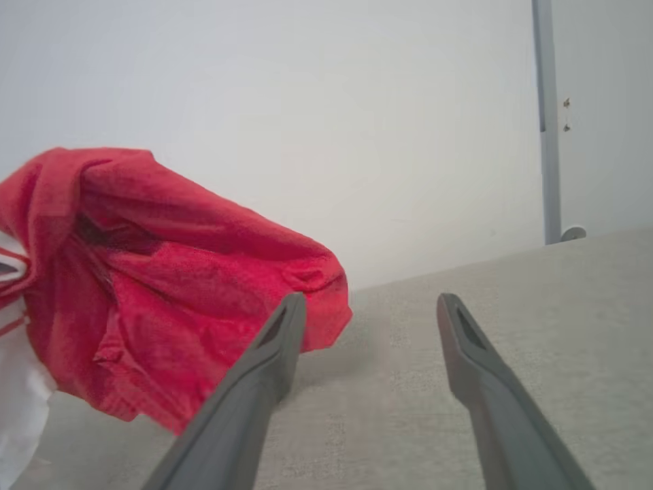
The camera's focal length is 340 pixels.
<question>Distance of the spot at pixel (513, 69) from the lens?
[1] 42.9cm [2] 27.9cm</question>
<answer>1</answer>
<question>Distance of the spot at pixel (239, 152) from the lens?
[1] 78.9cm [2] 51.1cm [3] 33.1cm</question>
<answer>2</answer>
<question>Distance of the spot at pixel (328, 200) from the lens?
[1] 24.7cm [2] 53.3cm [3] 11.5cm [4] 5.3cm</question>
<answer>2</answer>
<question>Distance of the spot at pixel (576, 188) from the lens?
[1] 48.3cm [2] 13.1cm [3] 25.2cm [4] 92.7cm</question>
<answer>1</answer>
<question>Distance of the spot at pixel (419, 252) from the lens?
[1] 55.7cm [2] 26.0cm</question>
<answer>1</answer>
